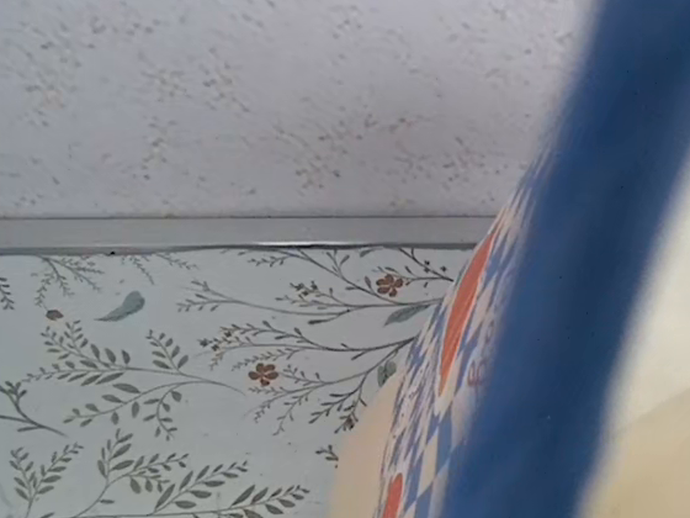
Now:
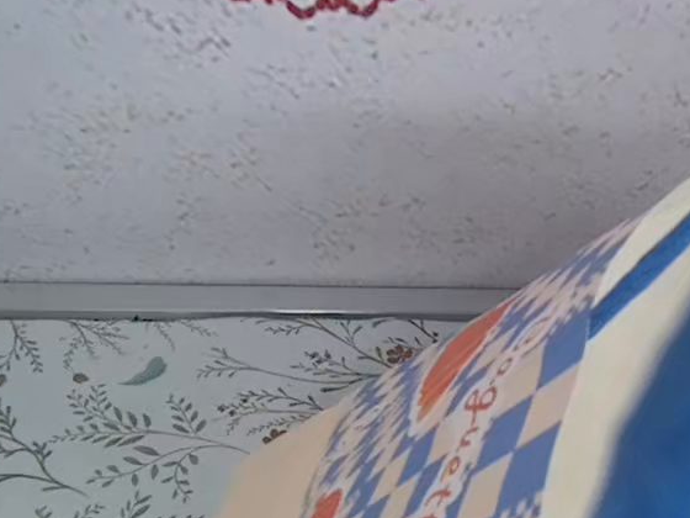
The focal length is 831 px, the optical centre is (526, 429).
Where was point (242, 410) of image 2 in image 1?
[225, 344]
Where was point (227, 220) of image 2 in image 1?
[203, 145]
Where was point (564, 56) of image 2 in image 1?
out of view
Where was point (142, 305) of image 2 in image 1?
[117, 238]
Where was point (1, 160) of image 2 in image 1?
out of view
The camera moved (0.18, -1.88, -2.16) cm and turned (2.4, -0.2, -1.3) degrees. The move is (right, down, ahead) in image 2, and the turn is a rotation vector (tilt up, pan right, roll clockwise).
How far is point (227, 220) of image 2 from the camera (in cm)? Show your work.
Match in image 1: (203, 145)
Lens distortion: small, but non-square pixels can throw off triangulation
Estimated depth: about 53.1 cm
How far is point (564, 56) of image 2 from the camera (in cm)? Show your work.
Match in image 1: out of view, so can't triangulate
Estimated depth: about 46.8 cm
